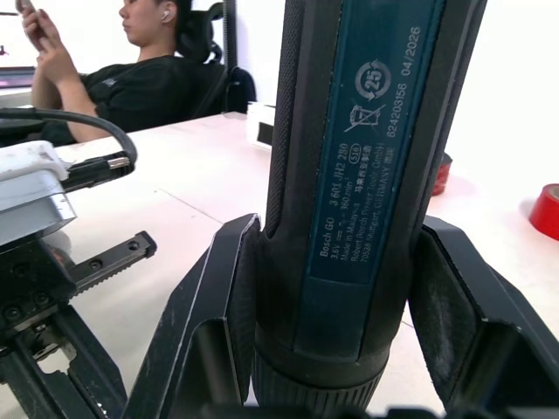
camera to pixel (31, 271) distance pls
Seen from the camera, pixel (31, 271) lies at a depth of 12.8 cm.

How much farther into the scene does pixel (113, 95) lie than pixel (394, 127)?
In this image, pixel (113, 95) is behind pixel (394, 127) by roughly 83.6 cm.

Can you measure the person at pixel (131, 71) to pixel (262, 324)?
The distance from the person at pixel (131, 71) to pixel (262, 324) is 100.6 cm.

Roughly how much farther back than pixel (315, 133) is the person at pixel (131, 71)?
The extra depth of the person at pixel (131, 71) over pixel (315, 133) is 85.4 cm.

Give the depth of pixel (498, 284) relative to the camera.
Along the camera's viewing axis, pixel (498, 284) is 6.2 cm out.

Pixel (262, 324) vs pixel (404, 25): is the first one nearer the camera? True or false?
false

How far apart are pixel (404, 25) and pixel (498, 284) in real space, point to point?
The direct distance between pixel (404, 25) and pixel (498, 284) works out to 4.9 cm.

